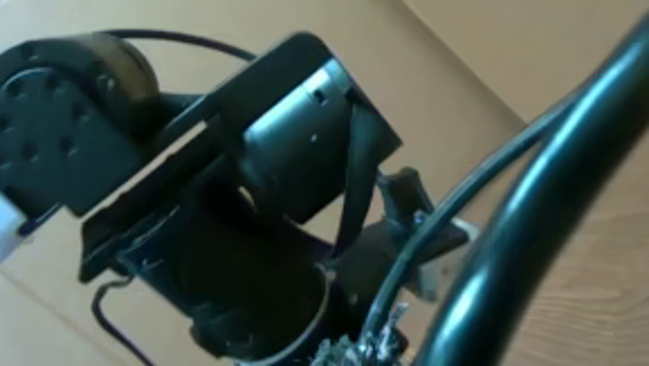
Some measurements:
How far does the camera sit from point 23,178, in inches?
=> Depth: 11.4 in.
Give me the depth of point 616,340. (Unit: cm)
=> 59.9 cm from the camera.
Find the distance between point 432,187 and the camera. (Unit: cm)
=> Around 111.5 cm.
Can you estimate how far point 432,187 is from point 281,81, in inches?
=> They're about 33.0 in apart.
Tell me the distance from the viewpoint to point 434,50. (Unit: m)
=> Somewhere near 1.122 m.
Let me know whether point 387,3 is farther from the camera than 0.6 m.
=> yes
